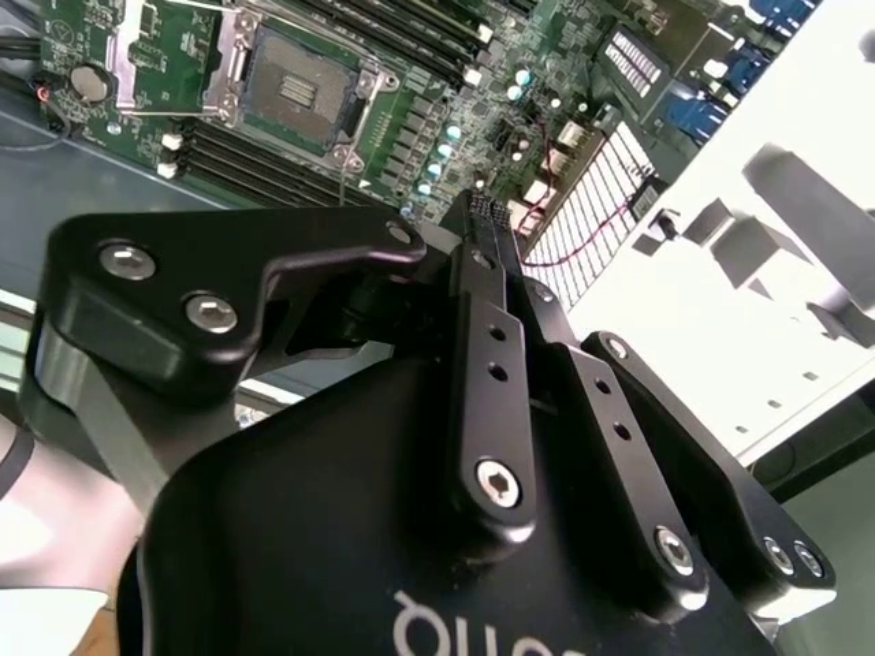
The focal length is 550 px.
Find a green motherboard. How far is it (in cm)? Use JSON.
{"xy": [405, 103], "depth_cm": 31.5}
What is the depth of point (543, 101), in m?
0.309
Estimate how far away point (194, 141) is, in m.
0.333
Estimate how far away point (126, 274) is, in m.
0.073
